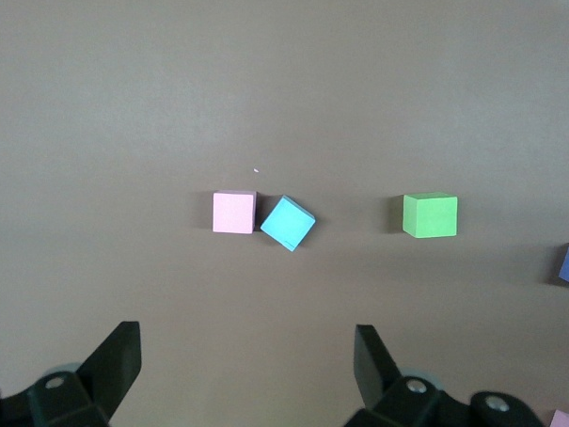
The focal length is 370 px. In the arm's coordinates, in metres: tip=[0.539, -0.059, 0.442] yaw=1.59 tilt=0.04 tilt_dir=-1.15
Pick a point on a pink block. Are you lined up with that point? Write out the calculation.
Pink block: at (233, 205)
Where the gripper would land: (275, 219)
Gap right in the picture ≈ -0.062 m
Gap up in the picture ≈ 0.022 m
Picture right, in the arm's axes = (cos(yaw), sin(yaw)) = (cos(1.59), sin(1.59)) = (-0.019, 1.000)
Picture up, in the arm's axes = (-sin(yaw), cos(yaw)) = (-1.000, -0.019)
Move = gap right * picture right + gap up * picture up = -0.062 * (-0.019, 1.000) + 0.022 * (-1.000, -0.019) = (-0.021, -0.062) m
Goal = tip + move = (0.539, -0.059) + (-0.021, -0.062) = (0.518, -0.121) m
Distance to move = sqrt((-0.021)^2 + (-0.062)^2) = 0.065 m
Lined up (within 0.02 m)? 0.065 >= 0.02, so no
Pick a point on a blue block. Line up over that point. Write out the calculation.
Blue block: at (290, 222)
Where the gripper would land: (275, 219)
Gap right in the picture ≈ 0.023 m
Gap up in the picture ≈ -0.005 m
Picture right, in the arm's axes = (cos(yaw), sin(yaw)) = (cos(1.59), sin(1.59)) = (-0.019, 1.000)
Picture up, in the arm's axes = (-sin(yaw), cos(yaw)) = (-1.000, -0.019)
Move = gap right * picture right + gap up * picture up = 0.023 * (-0.019, 1.000) + (-0.005) * (-1.000, -0.019) = (0.005, 0.023) m
Goal = tip + move = (0.539, -0.059) + (0.005, 0.023) = (0.544, -0.036) m
Distance to move = sqrt(0.005^2 + 0.023^2) = 0.024 m
Lined up before moving (within 0.02 m)? 0.024 >= 0.02, so no
